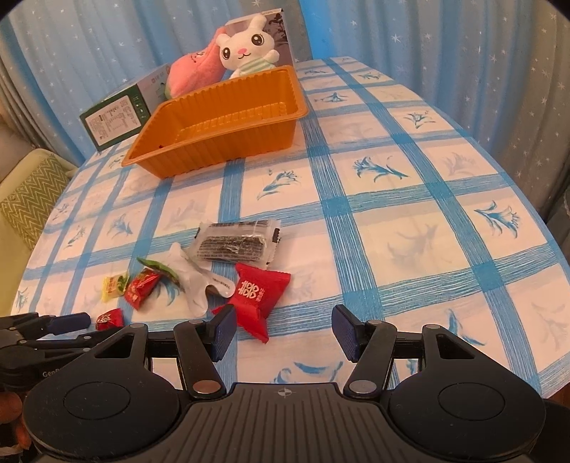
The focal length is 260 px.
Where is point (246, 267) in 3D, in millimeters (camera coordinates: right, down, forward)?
(-32, 17, 224)

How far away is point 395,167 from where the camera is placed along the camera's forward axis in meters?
0.291

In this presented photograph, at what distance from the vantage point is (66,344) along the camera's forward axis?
14.5cm

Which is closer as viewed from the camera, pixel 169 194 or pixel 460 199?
pixel 460 199

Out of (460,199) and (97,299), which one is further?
(97,299)

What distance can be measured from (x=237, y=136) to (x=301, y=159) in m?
0.088

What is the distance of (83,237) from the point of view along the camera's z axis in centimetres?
34.6

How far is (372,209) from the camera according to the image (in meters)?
0.258

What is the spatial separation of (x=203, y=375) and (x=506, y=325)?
0.222 m

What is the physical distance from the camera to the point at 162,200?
1.138 ft

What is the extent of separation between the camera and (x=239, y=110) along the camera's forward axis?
455mm

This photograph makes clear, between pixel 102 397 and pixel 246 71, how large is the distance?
0.588m

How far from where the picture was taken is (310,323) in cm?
20.0

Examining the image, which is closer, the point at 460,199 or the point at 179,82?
the point at 460,199

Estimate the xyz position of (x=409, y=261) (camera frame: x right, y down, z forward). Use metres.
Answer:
(0.108, 0.013, 0.213)

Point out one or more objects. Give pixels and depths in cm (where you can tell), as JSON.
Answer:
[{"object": "red packet", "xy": [257, 297], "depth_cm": 19.5}, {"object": "pink plush", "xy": [194, 71], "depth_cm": 52.0}, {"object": "green zigzag cushion", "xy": [32, 199]}, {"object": "orange tray", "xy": [221, 142], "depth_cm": 32.6}, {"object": "white rabbit plush", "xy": [246, 50], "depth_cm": 43.5}]

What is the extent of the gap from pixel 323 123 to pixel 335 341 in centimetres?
32.6

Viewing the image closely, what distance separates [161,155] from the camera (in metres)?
0.328
